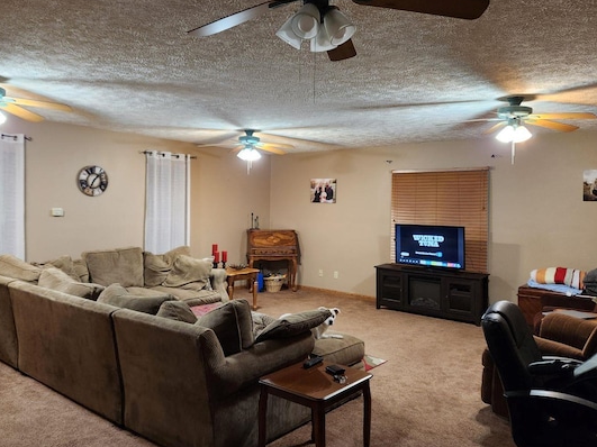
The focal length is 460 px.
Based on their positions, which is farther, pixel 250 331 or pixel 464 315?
pixel 464 315

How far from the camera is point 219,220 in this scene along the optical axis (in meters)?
7.71

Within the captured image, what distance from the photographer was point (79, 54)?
3.00 metres

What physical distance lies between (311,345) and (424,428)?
37.5 inches

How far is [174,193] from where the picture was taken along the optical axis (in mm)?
6893

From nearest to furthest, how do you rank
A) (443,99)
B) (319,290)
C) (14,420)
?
(14,420), (443,99), (319,290)

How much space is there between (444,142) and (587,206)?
192cm

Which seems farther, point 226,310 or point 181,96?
point 181,96

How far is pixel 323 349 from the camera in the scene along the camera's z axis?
3347mm

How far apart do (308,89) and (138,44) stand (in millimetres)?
1501

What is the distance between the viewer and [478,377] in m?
4.15

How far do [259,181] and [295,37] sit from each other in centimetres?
649

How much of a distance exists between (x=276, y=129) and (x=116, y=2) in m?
3.67

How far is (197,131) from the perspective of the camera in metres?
6.07

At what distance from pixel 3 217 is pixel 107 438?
3.33m

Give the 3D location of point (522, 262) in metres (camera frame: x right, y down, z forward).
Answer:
(2.87, 0.49, 6.03)

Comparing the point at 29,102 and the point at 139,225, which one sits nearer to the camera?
the point at 29,102

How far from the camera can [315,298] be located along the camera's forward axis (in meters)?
7.39

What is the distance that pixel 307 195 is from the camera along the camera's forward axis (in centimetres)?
806

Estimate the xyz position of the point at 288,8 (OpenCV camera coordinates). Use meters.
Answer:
(-0.05, -1.09, 2.31)

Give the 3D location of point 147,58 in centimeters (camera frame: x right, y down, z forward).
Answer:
(-102, -111, 308)

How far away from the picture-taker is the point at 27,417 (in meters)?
3.22

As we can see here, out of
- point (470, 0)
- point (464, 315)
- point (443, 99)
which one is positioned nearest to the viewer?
point (470, 0)
